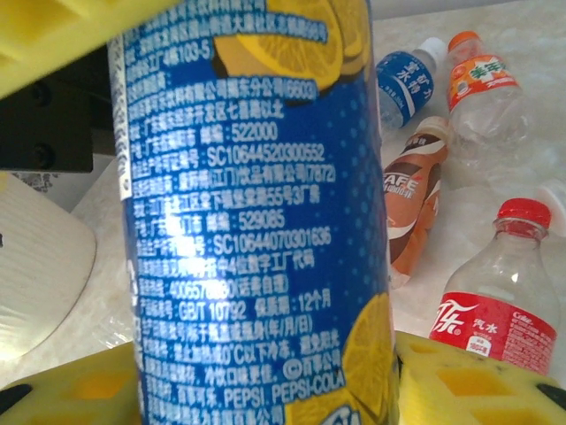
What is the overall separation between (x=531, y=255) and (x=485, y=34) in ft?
0.957

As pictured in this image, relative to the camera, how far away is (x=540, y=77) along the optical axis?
324mm

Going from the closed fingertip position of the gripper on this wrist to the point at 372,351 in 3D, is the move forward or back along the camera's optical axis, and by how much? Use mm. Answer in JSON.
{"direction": "back", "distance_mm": 29}

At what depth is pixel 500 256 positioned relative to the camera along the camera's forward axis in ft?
0.706

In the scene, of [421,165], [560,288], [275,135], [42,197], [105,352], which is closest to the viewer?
[275,135]

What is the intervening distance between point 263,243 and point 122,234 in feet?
1.685

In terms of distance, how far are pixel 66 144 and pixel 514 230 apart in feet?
0.823

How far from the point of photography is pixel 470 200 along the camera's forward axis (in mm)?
293

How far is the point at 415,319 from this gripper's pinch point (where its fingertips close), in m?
0.202

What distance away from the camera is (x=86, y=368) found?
2.79 inches

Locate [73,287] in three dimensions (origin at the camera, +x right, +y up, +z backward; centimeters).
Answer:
(-28.5, -9.6, -46.9)

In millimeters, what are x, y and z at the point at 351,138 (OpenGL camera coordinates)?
(12, 14, -62)

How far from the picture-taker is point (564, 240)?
0.802 feet

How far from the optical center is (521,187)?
279mm

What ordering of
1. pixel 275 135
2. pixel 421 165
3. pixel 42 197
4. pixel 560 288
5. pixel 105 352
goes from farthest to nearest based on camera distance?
pixel 42 197, pixel 421 165, pixel 560 288, pixel 105 352, pixel 275 135

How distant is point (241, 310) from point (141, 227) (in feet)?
0.076

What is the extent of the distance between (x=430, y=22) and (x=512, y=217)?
32.8 cm

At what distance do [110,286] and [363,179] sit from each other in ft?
1.551

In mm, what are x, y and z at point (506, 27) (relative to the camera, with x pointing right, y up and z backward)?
(244, 206, -377)

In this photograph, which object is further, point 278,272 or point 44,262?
point 44,262

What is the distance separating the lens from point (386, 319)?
68mm

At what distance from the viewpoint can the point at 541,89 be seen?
12.48 inches

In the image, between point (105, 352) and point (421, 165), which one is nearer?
point (105, 352)

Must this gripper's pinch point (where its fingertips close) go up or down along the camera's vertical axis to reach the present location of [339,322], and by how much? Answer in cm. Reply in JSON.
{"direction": "up", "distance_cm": 1.7}

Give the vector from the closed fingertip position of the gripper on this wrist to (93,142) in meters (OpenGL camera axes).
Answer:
(-0.061, 0.059, -0.017)

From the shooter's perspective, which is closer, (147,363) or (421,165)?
(147,363)

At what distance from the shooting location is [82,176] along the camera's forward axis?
69.0 centimetres
